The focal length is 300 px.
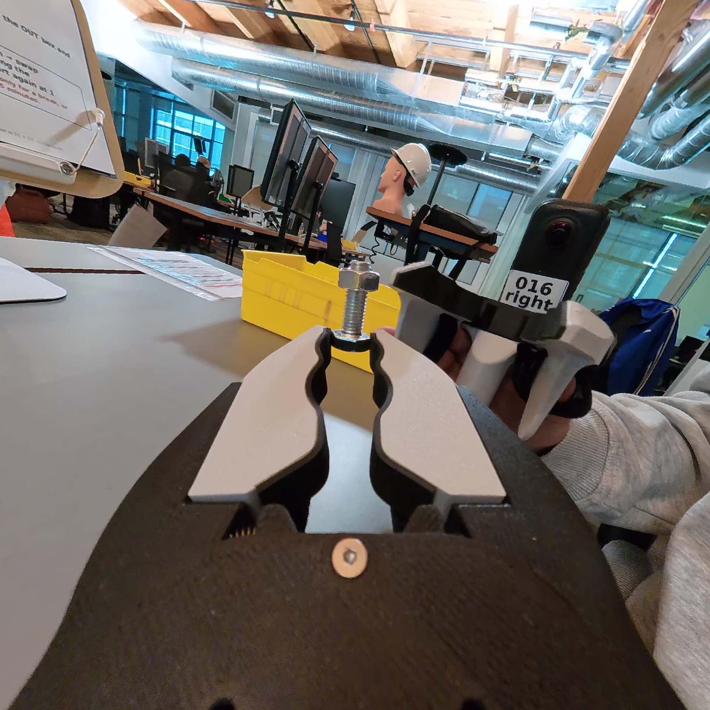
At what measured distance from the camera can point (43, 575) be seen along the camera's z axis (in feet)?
0.409

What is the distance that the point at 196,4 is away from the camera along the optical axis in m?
4.459

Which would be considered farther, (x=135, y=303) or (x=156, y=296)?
(x=156, y=296)

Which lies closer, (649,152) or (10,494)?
(10,494)

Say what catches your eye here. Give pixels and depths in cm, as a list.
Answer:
- yellow bin [292, 296]: 41.7 cm
- grey table [115, 365]: 26.6 cm
- paper stand [50, 96]: 28.7 cm
- hex nut [357, 278]: 11.7 cm
- silver bolt [354, 309]: 12.4 cm
- laminated sheet [173, 269]: 60.0 cm

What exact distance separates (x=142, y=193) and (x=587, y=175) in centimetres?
332.0

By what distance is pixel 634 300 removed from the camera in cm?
187.2

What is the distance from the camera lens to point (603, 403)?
0.256 m

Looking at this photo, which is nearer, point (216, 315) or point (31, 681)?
point (31, 681)

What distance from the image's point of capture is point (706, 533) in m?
0.184

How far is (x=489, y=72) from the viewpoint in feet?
11.292

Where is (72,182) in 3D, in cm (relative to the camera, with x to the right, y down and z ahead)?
(-28.9, -17.6, 30.5)

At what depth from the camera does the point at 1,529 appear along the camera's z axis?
5.29 inches

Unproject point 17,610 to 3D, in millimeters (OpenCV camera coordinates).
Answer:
(-128, 97, 113)

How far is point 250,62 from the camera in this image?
14.978ft

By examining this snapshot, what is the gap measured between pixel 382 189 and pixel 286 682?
1953 mm

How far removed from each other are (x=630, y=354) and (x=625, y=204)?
4.615 meters

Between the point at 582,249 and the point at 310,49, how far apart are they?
257.76 inches
